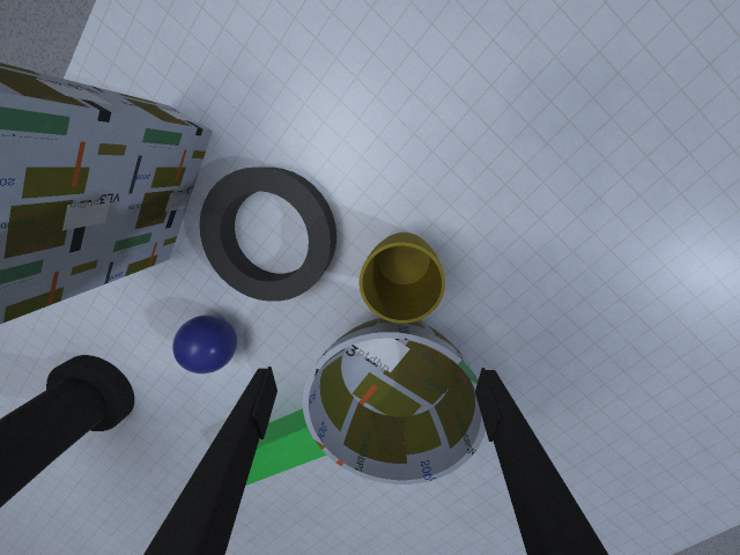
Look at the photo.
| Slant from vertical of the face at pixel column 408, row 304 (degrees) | 4 |
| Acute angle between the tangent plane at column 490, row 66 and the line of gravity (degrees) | 90 |
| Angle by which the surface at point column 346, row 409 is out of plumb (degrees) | 19 |
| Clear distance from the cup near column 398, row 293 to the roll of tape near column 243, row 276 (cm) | 3 |
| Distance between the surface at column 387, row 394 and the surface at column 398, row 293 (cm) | 12 |
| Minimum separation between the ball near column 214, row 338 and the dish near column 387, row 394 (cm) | 8 |
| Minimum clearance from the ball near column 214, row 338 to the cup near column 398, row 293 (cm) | 14 |
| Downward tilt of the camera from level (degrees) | 70 |
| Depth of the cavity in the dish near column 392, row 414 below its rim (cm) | 6 |
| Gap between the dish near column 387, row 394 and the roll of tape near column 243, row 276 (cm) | 5 |
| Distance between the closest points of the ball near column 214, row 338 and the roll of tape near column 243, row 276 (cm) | 4 |
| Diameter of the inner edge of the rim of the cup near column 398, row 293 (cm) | 5 |
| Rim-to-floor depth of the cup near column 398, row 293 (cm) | 6 |
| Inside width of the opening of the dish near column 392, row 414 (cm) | 14 |
